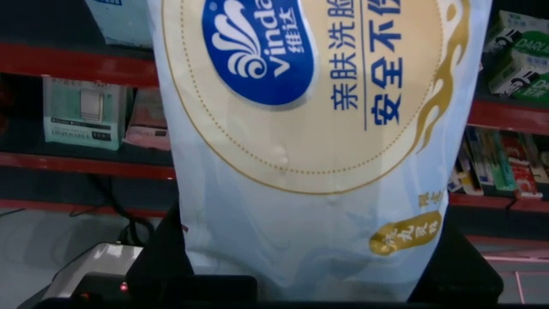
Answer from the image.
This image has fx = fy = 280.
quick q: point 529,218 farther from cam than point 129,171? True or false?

True.

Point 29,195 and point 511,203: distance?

62 in.

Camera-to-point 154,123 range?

29 in.

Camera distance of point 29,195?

39 in.

